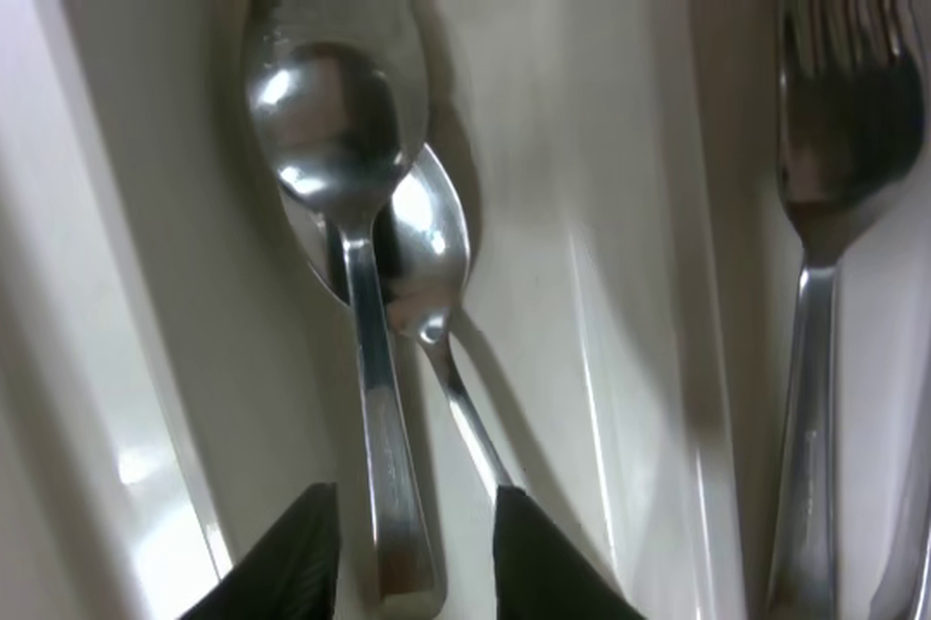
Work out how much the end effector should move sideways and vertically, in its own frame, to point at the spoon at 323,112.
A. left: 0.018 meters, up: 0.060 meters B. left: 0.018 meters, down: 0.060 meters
A
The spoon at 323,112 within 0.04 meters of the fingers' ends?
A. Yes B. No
B
